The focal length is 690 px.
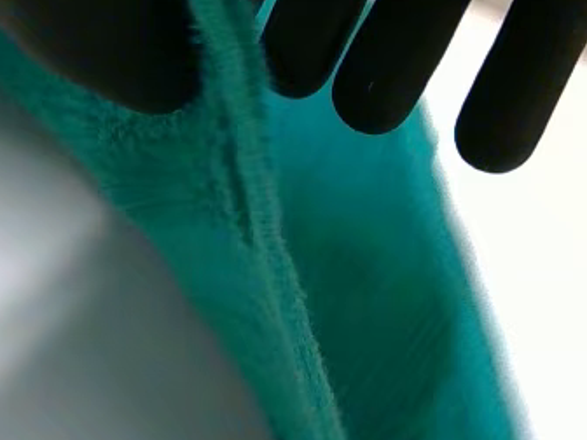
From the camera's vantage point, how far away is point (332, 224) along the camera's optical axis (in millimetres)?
213

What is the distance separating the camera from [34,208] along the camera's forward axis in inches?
6.65

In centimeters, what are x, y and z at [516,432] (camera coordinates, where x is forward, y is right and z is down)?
(17.2, 5.4, 5.1)

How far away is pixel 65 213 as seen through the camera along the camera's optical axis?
0.563 ft

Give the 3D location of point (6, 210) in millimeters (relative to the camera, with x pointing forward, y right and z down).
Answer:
(167, -70, -2)

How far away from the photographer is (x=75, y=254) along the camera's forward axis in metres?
0.16

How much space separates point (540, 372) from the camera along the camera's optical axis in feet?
0.64

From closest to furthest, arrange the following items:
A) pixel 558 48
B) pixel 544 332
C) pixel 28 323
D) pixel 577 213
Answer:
1. pixel 558 48
2. pixel 28 323
3. pixel 544 332
4. pixel 577 213

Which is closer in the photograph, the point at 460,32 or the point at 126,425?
the point at 126,425

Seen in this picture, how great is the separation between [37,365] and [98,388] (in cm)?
1.3

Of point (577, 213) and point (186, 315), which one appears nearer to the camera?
point (186, 315)

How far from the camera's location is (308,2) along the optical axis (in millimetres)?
129

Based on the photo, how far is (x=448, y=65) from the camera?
0.40 meters

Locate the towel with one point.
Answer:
(381, 329)

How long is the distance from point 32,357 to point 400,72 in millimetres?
91

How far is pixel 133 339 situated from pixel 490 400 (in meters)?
0.09

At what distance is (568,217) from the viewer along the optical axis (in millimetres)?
282
